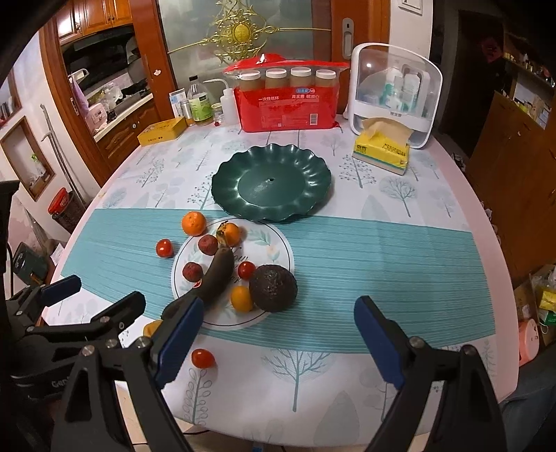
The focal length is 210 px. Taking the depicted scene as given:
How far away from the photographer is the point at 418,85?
0.40 m

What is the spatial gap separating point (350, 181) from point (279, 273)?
0.905 ft

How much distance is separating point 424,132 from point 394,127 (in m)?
0.16

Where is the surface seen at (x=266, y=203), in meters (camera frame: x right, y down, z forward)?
(-0.023, -0.065, 0.387)

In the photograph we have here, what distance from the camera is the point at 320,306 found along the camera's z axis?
277 mm

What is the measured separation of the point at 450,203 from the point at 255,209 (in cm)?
44.3

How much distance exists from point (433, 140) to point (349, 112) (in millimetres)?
340

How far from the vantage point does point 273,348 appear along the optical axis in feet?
0.81

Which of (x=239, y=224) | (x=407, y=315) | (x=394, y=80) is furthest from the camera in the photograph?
(x=394, y=80)

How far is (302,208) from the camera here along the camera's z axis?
1.184 feet

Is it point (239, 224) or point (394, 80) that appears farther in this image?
point (394, 80)

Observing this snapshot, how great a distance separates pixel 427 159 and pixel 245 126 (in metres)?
0.54

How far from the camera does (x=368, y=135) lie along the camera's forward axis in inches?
16.75

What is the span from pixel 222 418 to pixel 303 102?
676 millimetres

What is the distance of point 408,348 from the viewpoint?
6.8 cm

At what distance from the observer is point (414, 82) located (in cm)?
39.8

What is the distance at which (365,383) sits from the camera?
20.8 centimetres

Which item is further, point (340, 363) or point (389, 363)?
point (340, 363)

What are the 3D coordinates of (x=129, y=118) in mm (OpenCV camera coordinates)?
(-1175, -947, 1153)

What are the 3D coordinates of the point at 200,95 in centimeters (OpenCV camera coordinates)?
(-26.7, -48.9, 56.6)

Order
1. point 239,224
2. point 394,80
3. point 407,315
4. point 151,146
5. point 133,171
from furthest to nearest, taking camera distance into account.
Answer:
point 151,146
point 133,171
point 394,80
point 239,224
point 407,315

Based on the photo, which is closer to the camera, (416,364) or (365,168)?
(416,364)

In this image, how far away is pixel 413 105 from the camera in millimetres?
402
